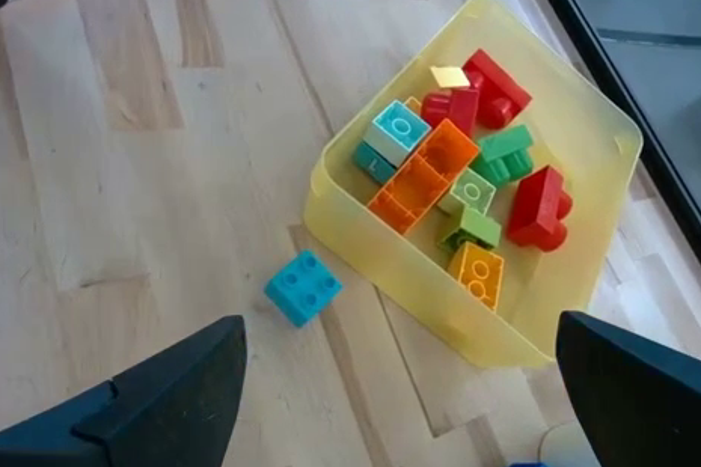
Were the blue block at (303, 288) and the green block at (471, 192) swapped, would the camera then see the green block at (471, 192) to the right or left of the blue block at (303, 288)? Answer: left
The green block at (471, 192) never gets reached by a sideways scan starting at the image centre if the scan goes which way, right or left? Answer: left
